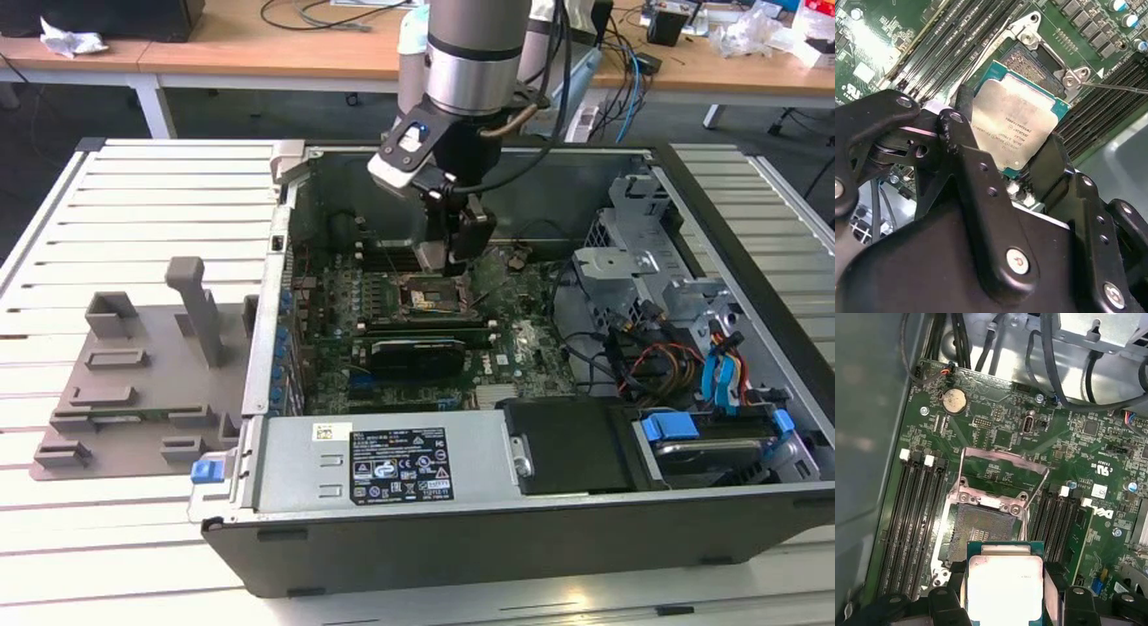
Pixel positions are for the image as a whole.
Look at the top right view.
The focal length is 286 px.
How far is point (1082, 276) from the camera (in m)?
0.071
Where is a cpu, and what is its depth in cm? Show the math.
Pixel: (1019, 128)
Edges: (973, 99), (1043, 142)
Span in the image = √((1043 - 973)² + (142 - 99)²) = 82 px
Actual span ≈ 4.3 cm
Distance from the camera = focal length × actual span / span in the image = 286 × 4.3 / 82 = 15.0 cm
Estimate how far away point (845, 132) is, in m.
0.076
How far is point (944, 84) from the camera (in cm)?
22.5
